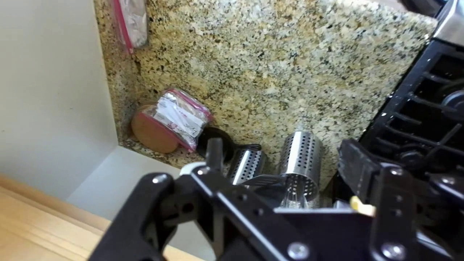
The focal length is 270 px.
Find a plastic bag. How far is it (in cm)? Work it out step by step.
Pixel: (184, 116)
Edges: (160, 98), (201, 132)
Size in pixels = √((201 - 160)² + (132 - 98)²) = 53 px
Physical size ≈ 16.6 cm
Depth = focal length · physical size / size in pixels = 270 · 16.6 / 53 = 84.6 cm
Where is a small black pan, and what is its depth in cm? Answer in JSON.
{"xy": [211, 132], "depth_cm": 92.4}
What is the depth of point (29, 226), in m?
0.436
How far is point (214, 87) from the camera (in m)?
0.825
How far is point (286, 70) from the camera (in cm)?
71.7
